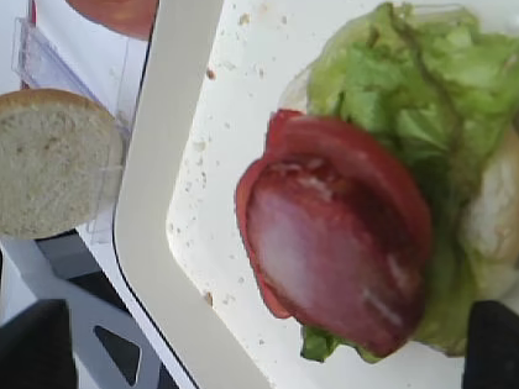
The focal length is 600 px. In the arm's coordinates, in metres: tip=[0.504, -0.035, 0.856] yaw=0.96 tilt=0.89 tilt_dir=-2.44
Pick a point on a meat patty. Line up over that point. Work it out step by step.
Meat patty: at (335, 256)
Spot straight below the gripper: (359, 315)
Offset right in the image: about -0.006 m
Offset up in the image: about 0.013 m
Image right, in the arm's axes = (cos(yaw), sin(yaw)) = (cos(0.96), sin(0.96)) = (0.574, 0.819)
Image up, in the arm's axes = (-sin(yaw), cos(yaw)) = (-0.819, 0.574)
Move = offset right * image right + offset up * image up = -0.006 * (0.574, 0.819) + 0.013 * (-0.819, 0.574) = (-0.014, 0.003) m
New position = tip + move = (0.504, -0.035) + (-0.014, 0.003) = (0.490, -0.032) m
Length of the move = sqrt((-0.014)^2 + 0.003^2) = 0.014 m
Lined up before moving (within 0.02 m)? 0.014 < 0.02, so yes
